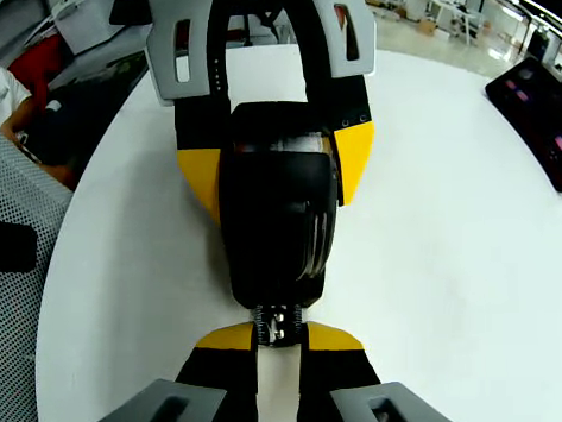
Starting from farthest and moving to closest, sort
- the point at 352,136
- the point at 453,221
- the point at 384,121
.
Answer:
the point at 384,121
the point at 453,221
the point at 352,136

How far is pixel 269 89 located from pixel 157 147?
0.149 metres

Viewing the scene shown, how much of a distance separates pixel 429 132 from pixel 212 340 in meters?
0.264

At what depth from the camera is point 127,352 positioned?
12.0cm

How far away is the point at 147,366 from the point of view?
0.382ft

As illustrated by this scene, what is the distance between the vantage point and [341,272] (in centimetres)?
15.1

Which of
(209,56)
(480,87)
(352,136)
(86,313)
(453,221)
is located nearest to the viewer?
(209,56)

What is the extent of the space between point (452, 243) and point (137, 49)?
3.525 feet

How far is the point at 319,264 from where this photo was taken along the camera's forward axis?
0.098 meters

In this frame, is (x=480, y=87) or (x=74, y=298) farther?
(x=480, y=87)

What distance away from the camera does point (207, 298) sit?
143mm

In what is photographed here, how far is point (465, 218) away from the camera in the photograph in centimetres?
16.6

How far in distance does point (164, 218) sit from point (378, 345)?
0.555 ft

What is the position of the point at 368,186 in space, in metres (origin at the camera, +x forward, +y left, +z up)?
(0.188, -0.069, 0.019)

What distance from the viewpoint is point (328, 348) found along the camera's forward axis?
0.079 m

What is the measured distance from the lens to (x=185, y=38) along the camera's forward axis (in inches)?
3.23

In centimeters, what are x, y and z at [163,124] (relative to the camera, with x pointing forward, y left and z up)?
(24.3, 12.9, 9.4)

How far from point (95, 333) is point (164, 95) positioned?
159mm

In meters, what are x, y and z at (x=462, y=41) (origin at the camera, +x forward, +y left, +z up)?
(2.580, -2.990, 2.716)

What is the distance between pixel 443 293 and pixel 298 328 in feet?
0.334

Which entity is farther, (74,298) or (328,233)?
(74,298)

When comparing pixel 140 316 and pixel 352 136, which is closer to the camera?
pixel 352 136

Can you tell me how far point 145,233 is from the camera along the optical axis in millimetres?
168
